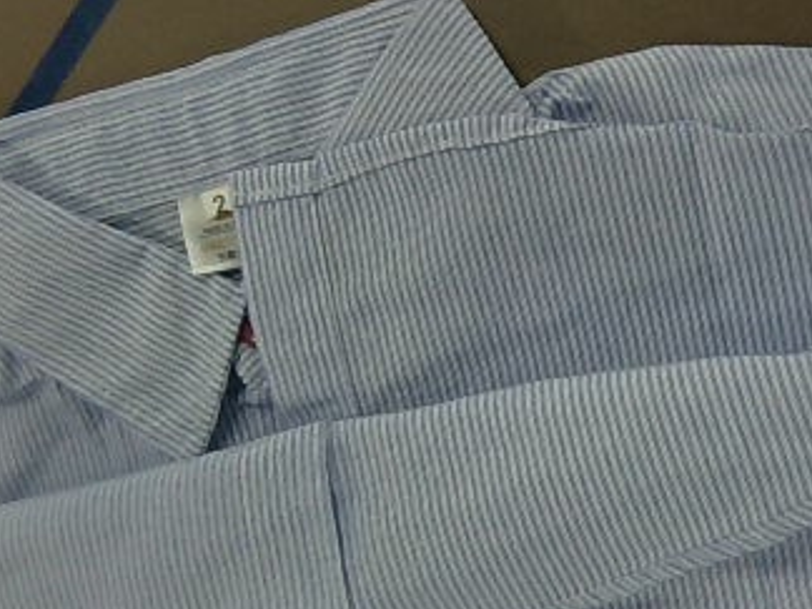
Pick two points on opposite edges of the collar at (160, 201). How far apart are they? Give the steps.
Actual span ≈ 13.8 cm
Edges: (17, 350), (343, 13)
Span in pixels = √((343 - 17)² + (350 - 13)²) = 469 px
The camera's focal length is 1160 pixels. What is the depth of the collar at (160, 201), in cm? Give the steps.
Distance = focal length × actual span / span in pixels = 1160 × 13.8 / 469 = 34.1 cm
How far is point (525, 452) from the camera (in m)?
0.29
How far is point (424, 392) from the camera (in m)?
0.32
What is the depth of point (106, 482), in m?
0.34
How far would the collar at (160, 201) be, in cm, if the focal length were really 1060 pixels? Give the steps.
Distance = focal length × actual span / span in pixels = 1060 × 13.8 / 469 = 31.2 cm
